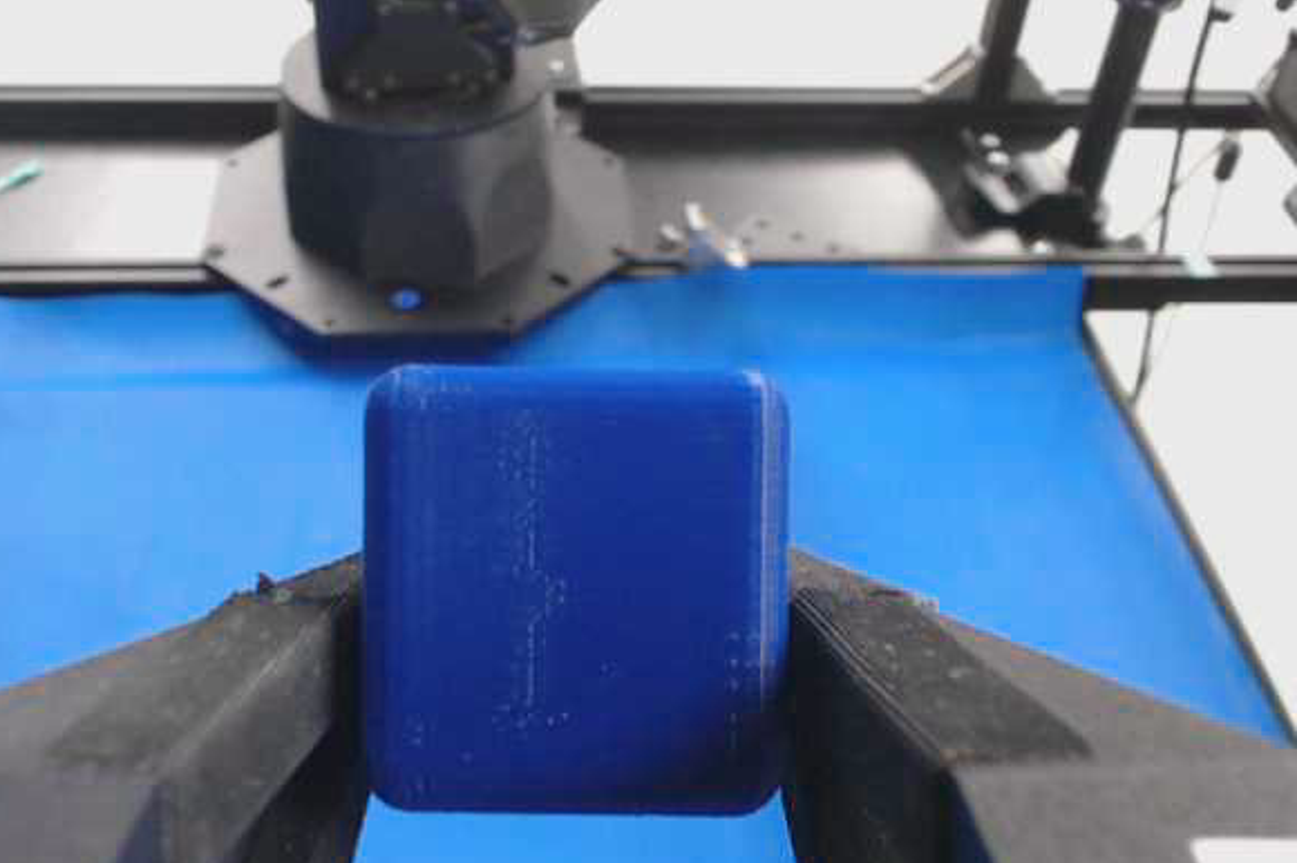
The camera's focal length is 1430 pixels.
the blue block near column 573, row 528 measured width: 3.8 cm
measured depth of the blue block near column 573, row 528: 12.8 cm
